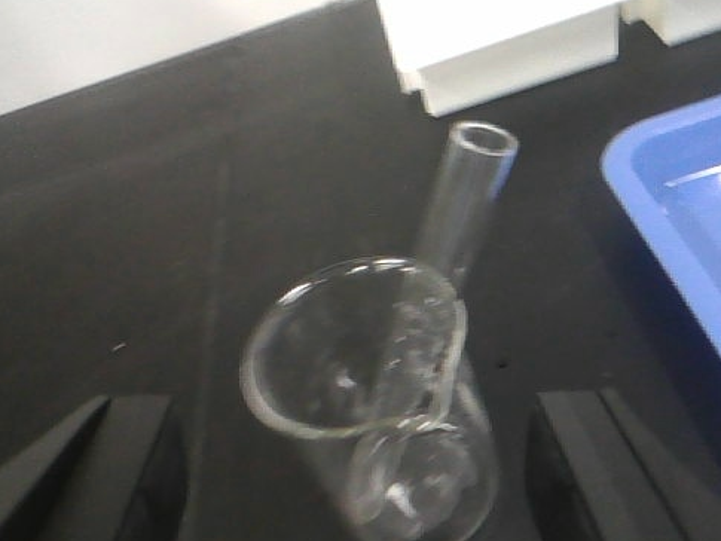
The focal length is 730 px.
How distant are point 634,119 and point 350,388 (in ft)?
0.872

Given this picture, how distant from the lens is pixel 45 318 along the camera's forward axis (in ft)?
1.588

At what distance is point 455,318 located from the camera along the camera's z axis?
0.240 metres

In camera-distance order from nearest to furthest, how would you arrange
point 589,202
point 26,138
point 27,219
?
point 589,202, point 27,219, point 26,138

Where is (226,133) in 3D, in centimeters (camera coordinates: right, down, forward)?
(-10.8, -11.2, 59.0)

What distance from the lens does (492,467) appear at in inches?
12.01

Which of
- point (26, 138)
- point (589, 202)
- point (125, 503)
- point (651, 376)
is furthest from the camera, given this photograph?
point (26, 138)

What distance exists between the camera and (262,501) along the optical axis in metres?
0.331

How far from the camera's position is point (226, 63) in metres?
0.688

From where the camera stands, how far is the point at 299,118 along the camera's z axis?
571 mm

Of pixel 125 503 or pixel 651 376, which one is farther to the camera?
pixel 651 376

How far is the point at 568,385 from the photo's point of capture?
0.323 meters

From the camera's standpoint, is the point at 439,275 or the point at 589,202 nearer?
the point at 439,275

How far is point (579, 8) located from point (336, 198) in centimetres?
18.8

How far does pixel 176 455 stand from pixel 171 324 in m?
0.341

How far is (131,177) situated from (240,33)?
224 mm

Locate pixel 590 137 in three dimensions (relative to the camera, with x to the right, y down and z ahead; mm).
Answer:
(138, -80, 440)

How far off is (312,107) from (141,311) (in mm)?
218

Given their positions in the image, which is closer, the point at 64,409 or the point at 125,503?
the point at 125,503

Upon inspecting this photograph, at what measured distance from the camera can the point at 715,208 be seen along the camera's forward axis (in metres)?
0.367

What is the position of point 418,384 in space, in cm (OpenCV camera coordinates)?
(1.9, 3.8, 24.2)

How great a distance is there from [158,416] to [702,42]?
0.478 meters

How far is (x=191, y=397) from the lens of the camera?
15.41 inches
